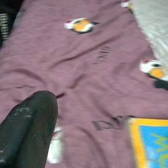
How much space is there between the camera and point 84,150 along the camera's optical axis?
0.286 metres

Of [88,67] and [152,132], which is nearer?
[152,132]

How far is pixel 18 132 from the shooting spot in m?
0.065

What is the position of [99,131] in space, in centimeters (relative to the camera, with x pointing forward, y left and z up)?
(32.8, -2.5, -7.3)

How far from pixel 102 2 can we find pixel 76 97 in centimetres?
65.4

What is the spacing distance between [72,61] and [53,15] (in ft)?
0.998

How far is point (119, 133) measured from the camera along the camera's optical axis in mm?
331

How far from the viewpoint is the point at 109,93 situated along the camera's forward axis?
45.6cm

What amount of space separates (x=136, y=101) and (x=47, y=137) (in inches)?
12.67

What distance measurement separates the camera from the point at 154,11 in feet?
3.369

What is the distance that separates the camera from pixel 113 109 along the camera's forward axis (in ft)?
1.222

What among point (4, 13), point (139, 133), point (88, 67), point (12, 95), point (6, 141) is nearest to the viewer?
point (6, 141)

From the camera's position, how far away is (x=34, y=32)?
0.678m

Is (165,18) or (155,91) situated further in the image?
(165,18)

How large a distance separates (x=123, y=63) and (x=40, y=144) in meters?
0.481

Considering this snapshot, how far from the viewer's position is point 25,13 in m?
0.806

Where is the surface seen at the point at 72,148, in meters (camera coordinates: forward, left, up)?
(0.289, 0.015, -0.088)

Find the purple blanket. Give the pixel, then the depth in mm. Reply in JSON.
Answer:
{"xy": [66, 67], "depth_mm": 533}
